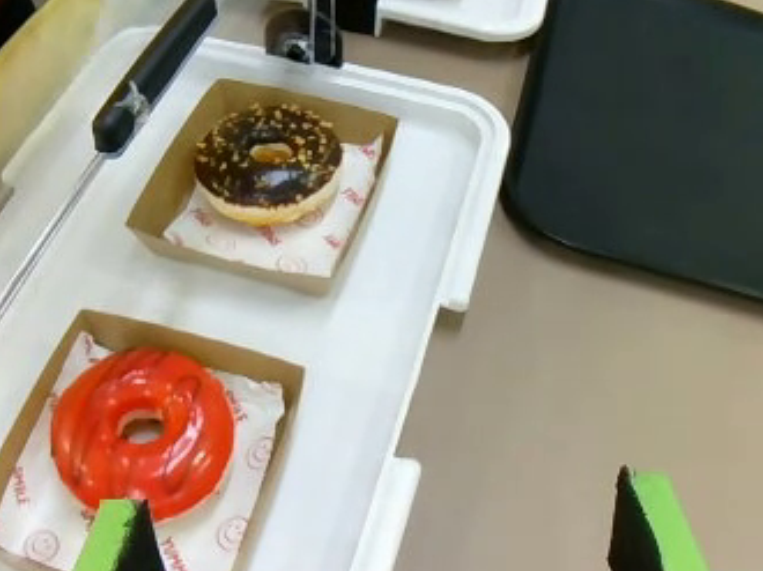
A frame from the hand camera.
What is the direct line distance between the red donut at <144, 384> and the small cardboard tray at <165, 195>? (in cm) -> Estimated: 14.1 cm.
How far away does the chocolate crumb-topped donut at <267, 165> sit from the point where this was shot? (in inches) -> Its depth is about 20.4 in.
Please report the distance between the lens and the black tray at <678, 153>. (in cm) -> I'd estimate 57.5 cm.
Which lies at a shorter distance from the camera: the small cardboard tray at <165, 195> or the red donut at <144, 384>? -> The red donut is in front.
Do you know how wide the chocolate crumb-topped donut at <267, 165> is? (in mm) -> Maybe 89 mm.
